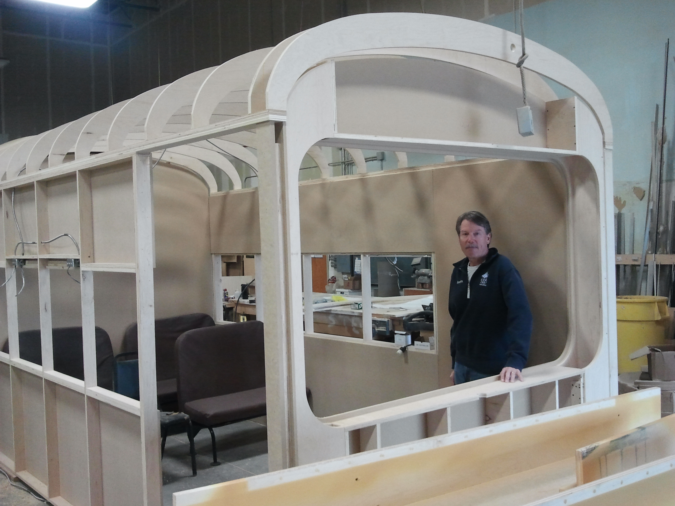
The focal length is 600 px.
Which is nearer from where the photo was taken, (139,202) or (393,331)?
(139,202)

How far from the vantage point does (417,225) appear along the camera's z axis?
15.2 feet

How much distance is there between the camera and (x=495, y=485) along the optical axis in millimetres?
2336

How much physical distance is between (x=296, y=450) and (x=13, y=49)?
13995 mm

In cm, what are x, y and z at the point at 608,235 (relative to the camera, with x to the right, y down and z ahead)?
(160, -10, 352)

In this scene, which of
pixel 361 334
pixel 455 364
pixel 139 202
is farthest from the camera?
pixel 361 334

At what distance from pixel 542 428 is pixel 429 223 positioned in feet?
7.48

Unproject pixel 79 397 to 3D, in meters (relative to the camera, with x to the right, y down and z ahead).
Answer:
(-1.66, 0.93, 3.84)

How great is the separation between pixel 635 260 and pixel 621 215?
0.49 metres

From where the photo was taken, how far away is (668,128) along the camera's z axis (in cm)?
585

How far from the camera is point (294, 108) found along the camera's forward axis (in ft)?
7.74

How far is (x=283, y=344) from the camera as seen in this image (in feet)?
7.66

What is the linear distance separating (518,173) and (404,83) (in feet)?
5.16

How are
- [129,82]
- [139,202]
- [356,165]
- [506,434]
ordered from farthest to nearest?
[129,82] → [356,165] → [139,202] → [506,434]

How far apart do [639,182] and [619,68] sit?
1.21m

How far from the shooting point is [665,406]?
4.64m

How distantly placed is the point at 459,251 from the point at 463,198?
1.25ft

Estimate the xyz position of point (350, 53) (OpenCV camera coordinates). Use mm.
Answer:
(52, -835, 2494)

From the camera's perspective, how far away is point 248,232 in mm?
6152

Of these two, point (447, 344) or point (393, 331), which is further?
point (393, 331)

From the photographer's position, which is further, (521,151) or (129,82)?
(129,82)

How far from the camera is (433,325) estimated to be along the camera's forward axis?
492 cm

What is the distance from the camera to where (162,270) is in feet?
20.5
